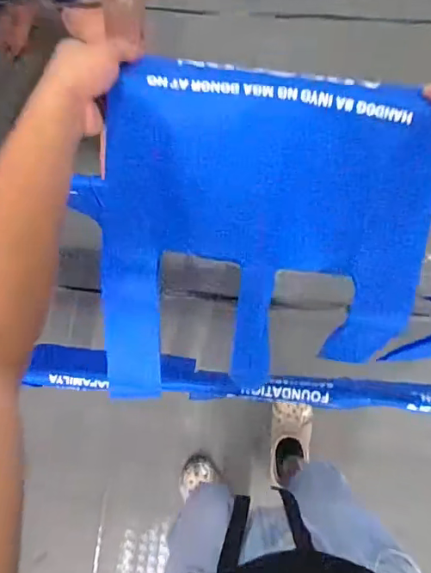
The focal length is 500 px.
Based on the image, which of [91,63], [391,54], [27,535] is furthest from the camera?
[391,54]

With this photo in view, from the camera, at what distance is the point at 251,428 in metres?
1.379

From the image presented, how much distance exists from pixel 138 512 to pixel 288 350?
66.2cm

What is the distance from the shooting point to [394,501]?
1498 millimetres

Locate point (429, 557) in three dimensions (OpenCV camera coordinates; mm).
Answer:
(616, 779, 1416)

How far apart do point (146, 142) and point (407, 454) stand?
1.377m

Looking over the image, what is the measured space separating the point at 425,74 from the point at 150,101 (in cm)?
160.9

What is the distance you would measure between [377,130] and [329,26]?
1.405 meters

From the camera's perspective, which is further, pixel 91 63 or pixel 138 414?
pixel 138 414

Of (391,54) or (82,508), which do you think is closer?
(82,508)

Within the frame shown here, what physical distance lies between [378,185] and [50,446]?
3.631 feet

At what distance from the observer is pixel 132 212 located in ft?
1.561

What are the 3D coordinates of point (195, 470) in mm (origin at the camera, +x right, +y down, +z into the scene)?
(-52, 486, 1312)

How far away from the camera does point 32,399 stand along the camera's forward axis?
4.106ft

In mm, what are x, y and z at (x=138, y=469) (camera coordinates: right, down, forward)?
(-207, 497, 1349)

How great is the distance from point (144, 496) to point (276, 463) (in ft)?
1.205

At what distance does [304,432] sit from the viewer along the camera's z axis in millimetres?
1320

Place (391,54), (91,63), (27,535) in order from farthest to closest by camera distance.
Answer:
(391,54) > (27,535) > (91,63)

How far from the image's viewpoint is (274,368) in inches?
41.50

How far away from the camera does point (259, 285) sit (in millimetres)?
482

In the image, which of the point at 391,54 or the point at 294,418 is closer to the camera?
the point at 294,418

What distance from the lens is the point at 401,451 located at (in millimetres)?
1509

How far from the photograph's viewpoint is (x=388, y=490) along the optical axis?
150.6 cm
